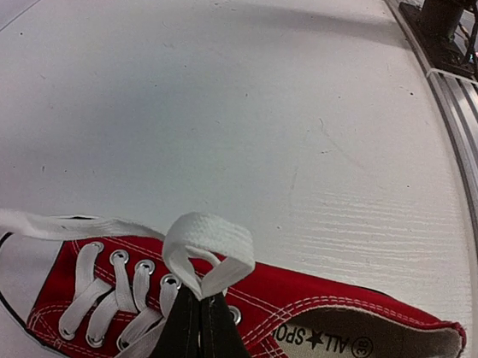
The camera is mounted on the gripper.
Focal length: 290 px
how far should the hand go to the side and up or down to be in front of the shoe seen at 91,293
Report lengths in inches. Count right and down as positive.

-2.1, 1.1

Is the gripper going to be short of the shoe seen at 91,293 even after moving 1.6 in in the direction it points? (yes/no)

no

